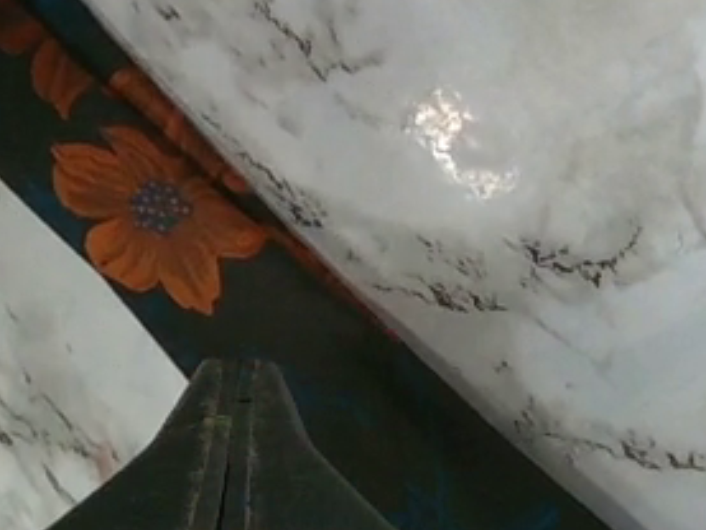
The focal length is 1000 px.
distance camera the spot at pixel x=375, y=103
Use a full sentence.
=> Relative to the camera, the spot at pixel x=375, y=103 sits at a depth of 17.4 cm.
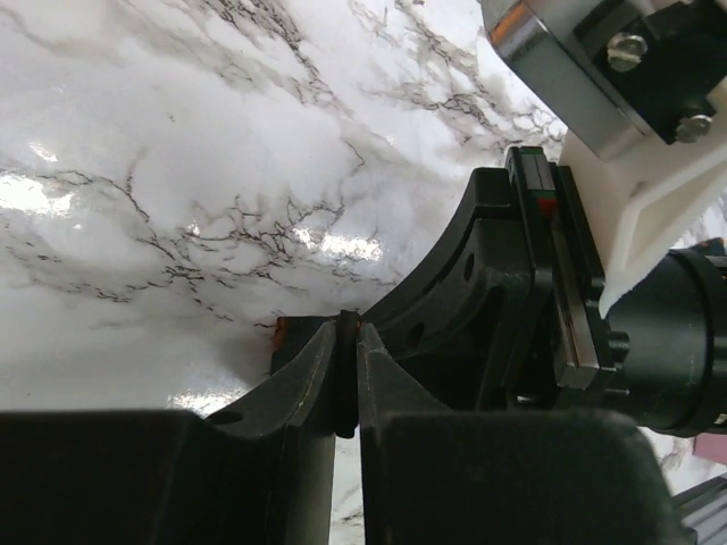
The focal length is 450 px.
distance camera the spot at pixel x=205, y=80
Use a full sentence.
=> Relative to the camera, the spot at pixel x=205, y=80 sits at a depth of 17.8 cm.
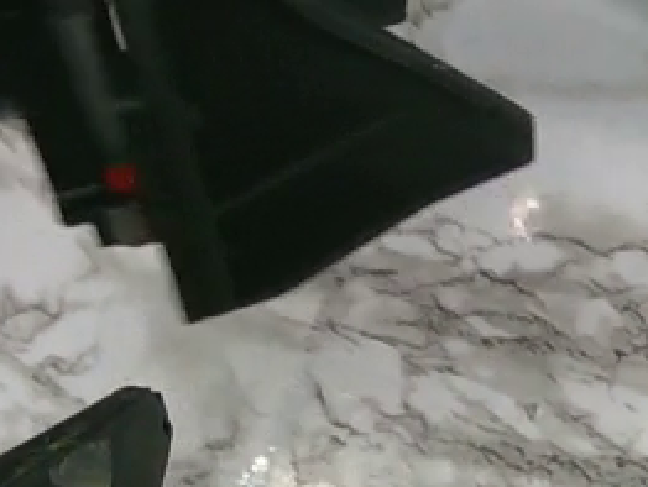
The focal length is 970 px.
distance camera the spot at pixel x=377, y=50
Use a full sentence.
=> Relative to the camera, the spot at pixel x=377, y=50 sits at a depth of 19.0 cm.
